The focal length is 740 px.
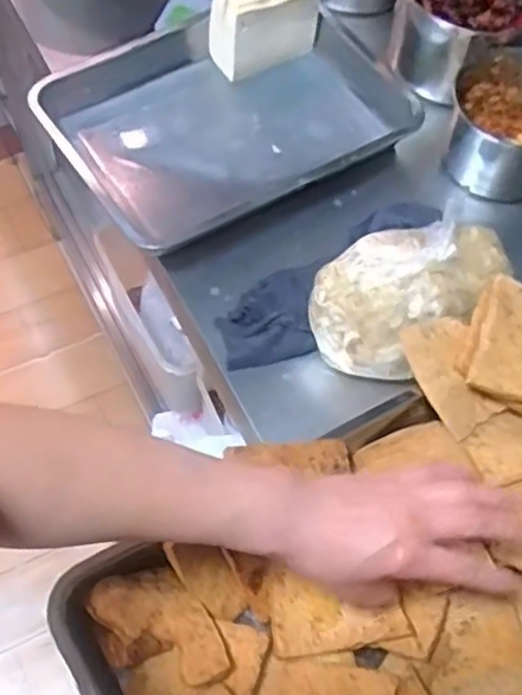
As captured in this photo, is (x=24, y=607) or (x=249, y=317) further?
(x=24, y=607)

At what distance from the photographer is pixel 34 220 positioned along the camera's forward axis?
196.7 cm

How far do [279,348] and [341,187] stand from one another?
0.234 m

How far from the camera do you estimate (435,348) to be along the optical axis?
2.149 ft

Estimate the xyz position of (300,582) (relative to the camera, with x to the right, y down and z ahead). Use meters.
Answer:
(0.031, 0.186, 0.559)

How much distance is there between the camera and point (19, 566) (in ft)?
4.852

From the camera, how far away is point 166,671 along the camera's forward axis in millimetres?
519

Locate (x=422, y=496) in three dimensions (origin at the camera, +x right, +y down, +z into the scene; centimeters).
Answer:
(10.6, 10.0, 48.4)

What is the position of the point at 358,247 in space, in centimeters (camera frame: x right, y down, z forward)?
(8.9, -8.7, 72.0)

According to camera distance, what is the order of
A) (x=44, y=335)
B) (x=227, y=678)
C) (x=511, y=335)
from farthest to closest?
(x=44, y=335) → (x=511, y=335) → (x=227, y=678)

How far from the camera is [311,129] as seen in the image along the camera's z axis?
3.202 feet

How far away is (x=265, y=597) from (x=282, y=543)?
13.2cm

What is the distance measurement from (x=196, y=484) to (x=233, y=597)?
181 mm

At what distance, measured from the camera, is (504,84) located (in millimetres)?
964

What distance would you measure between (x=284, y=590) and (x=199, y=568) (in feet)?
0.222

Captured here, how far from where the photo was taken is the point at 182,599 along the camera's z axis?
54.5 centimetres

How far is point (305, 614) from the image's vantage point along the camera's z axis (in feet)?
1.788

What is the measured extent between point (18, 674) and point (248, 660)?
1.004 m

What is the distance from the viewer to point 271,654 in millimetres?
536

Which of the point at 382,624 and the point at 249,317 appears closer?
the point at 382,624

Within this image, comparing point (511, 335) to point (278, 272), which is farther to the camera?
point (278, 272)

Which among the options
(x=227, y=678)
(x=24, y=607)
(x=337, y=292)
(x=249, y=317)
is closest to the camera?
(x=227, y=678)

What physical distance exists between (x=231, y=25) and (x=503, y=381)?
1.944 ft
